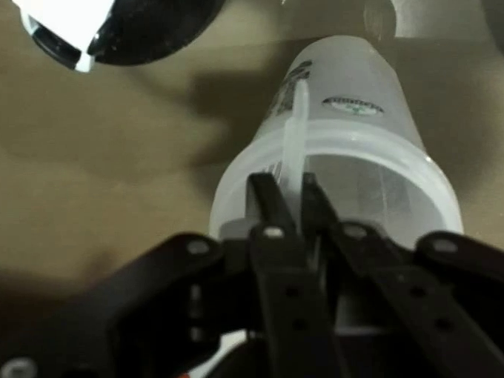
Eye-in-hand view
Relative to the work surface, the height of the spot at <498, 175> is 0.0 centimeters.
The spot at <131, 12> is 15.6 centimeters above the work surface.
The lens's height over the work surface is 35.2 centimeters.
